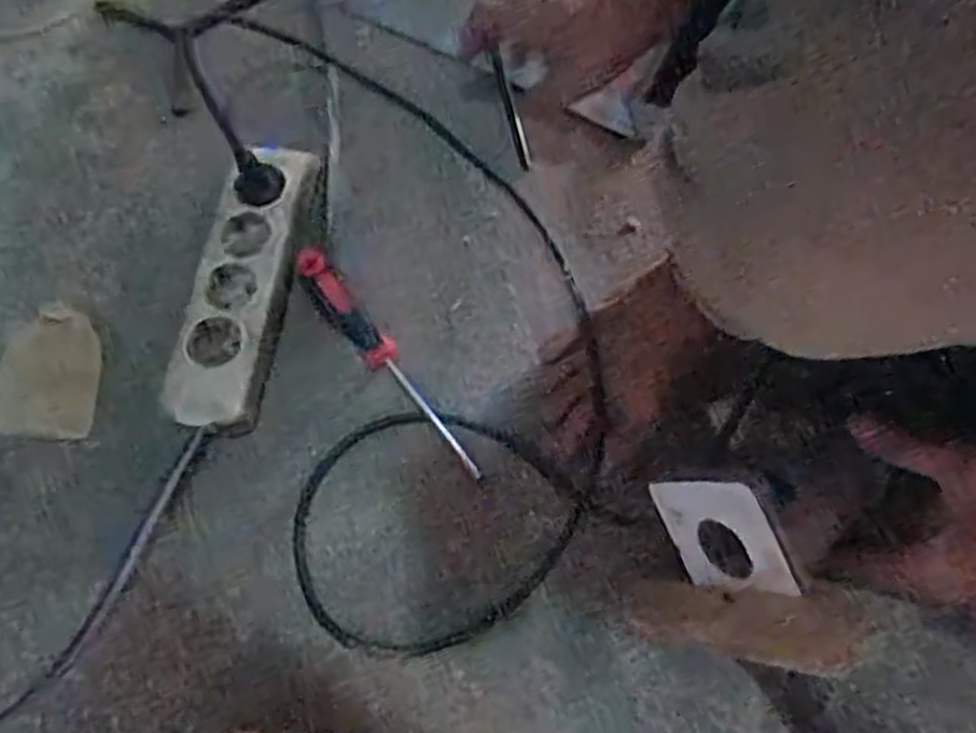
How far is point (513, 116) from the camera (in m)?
0.680
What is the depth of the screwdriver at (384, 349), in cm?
60.4
